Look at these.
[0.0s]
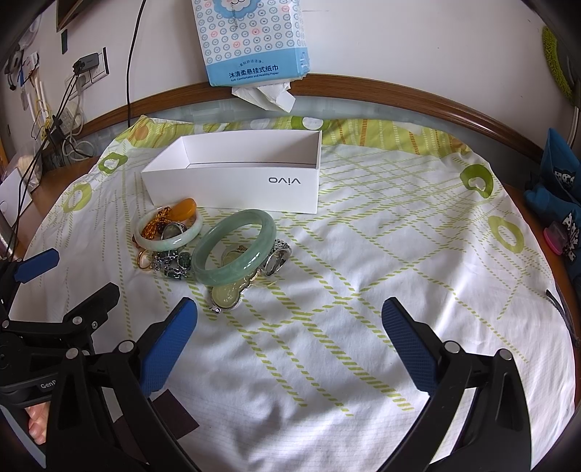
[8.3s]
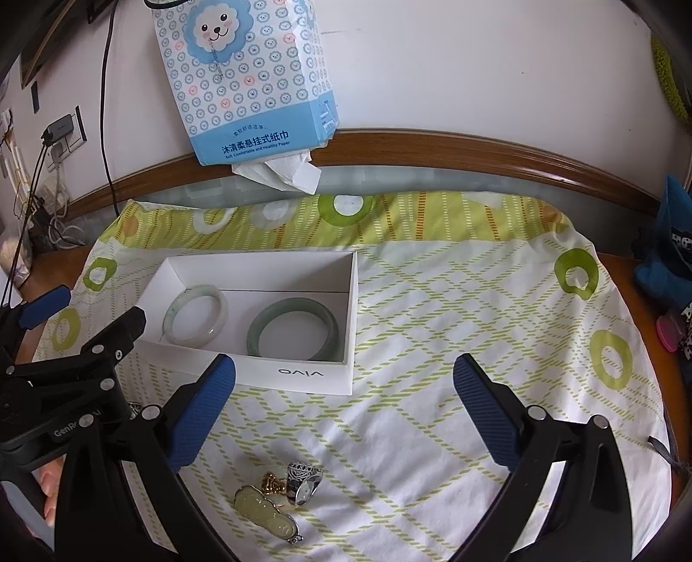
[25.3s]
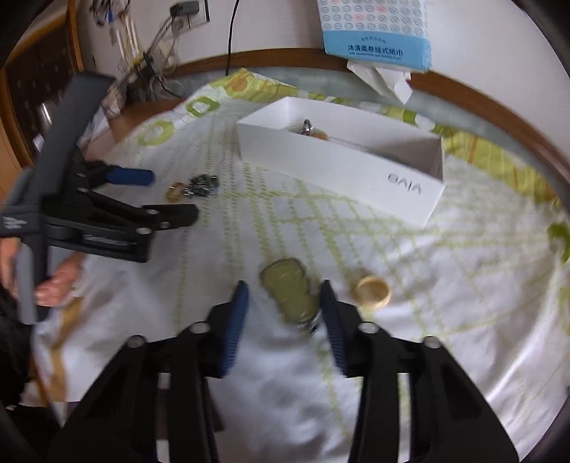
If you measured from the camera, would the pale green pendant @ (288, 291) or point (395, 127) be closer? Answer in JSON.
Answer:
{"result": "pale green pendant @ (288, 291)"}
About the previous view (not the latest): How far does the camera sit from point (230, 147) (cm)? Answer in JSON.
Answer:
{"result_cm": 23}
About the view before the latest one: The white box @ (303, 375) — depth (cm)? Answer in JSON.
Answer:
{"result_cm": 15}
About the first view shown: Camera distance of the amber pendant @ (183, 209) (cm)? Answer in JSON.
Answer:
{"result_cm": 19}
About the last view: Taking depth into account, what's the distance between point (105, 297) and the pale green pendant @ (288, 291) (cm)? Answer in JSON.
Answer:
{"result_cm": 14}
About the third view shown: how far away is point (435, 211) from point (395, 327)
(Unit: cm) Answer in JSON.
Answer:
{"result_cm": 12}
